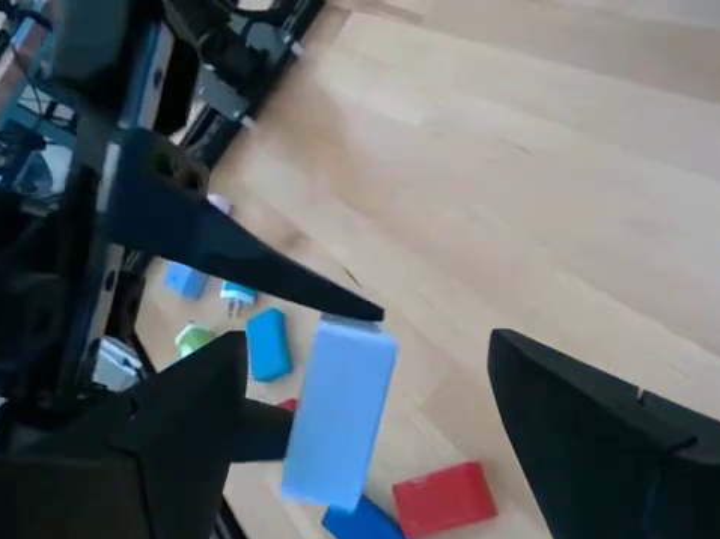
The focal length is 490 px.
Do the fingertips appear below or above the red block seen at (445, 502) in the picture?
In the picture, the fingertips are above the red block seen at (445, 502).
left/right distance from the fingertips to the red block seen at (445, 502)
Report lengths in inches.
Something like 2.6 inches to the right.
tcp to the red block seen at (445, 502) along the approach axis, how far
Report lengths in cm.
14.8 centimeters more.
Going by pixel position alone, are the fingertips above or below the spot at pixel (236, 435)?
The fingertips appear above the spot at pixel (236, 435) in the picture.
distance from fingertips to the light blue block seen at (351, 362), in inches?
That's about 0.5 inches.
